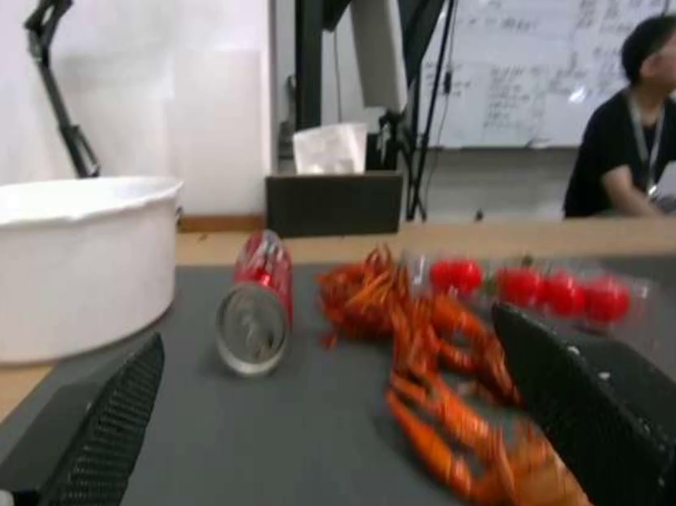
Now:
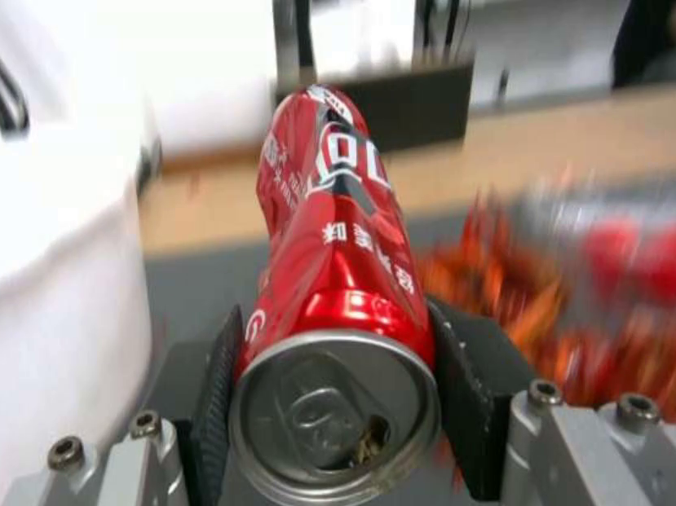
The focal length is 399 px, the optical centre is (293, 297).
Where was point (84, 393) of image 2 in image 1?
[143, 282]
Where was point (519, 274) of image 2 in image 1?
[383, 273]
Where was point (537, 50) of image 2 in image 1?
[508, 197]
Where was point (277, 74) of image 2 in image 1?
[268, 171]
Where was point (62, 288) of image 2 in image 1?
[146, 219]
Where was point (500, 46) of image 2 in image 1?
[475, 191]
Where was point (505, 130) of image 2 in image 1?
[429, 229]
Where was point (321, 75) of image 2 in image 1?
[298, 175]
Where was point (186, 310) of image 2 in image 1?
[192, 290]
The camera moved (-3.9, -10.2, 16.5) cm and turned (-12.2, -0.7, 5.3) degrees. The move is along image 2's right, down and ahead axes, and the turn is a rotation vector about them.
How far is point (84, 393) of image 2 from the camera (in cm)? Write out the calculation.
In image 1: (143, 282)
Lens distortion: small, but non-square pixels can throw off triangulation
Depth ~ 17.2 cm
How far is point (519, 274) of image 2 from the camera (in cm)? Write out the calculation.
In image 1: (383, 273)
Lens distortion: small
Corrected for the turn = (383, 273) rotated by (12.2, 0.7, -5.3) degrees = (385, 176)
Disparity in x = 385 - 519 = -134 px
Pixels from centre = 385 - 293 = 92 px
Depth = (focal length * move right - pixels from centre * move ahead) / disparity = (399 * (-3.9) - 92 * 16.5) / (-134) = (-1556.1 - 1518) / (-134) = -3074.1 / (-134) = 22.9 cm
